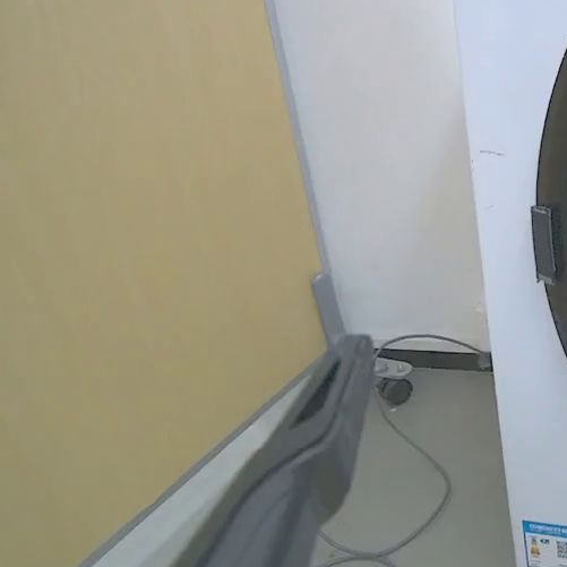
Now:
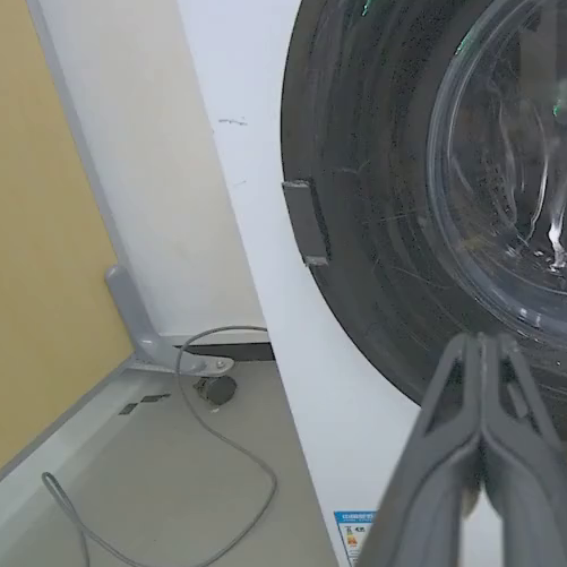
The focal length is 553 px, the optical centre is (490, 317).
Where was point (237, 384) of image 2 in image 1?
[412, 387]
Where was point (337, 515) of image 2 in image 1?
[525, 524]
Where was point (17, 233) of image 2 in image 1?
[251, 240]
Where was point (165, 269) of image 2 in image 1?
[360, 278]
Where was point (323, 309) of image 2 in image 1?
[545, 327]
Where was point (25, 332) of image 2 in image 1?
[249, 325]
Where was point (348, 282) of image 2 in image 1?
out of view
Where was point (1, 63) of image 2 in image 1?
[251, 95]
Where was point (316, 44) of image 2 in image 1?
out of view
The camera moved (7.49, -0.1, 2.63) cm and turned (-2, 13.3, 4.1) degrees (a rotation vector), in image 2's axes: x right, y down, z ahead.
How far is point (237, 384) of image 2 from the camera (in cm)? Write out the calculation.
In image 1: (412, 387)
Lens distortion: small
With the camera's turn undone = (412, 387) rotated by (2, -13.3, -4.1) degrees = (280, 382)
Parallax in x = 280 − 237 = 43 px
Pixels from centre = 280 − 490 = -210 px
Depth = (focal length × move right − pixels from centre × move ahead) / parallax = (553 × 7.49 − (-210) × 2.63) / 43 = (4141.97 − (-552.3)) / 43 = 4694.27 / 43 = 109.2 cm
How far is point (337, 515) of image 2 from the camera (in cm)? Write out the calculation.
In image 1: (525, 524)
Lens distortion: small
With the camera's turn undone = (525, 524) rotated by (2, -13.3, -4.1) degrees = (410, 506)
Parallax in x = 410 − 337 = 73 px
Pixels from centre = 410 − 490 = -80 px
Depth = (focal length × move right − pixels from centre × move ahead) / parallax = (553 × 7.49 − (-80) × 2.63) / 73 = (4141.97 − (-210.4)) / 73 = 4352.37 / 73 = 59.6 cm
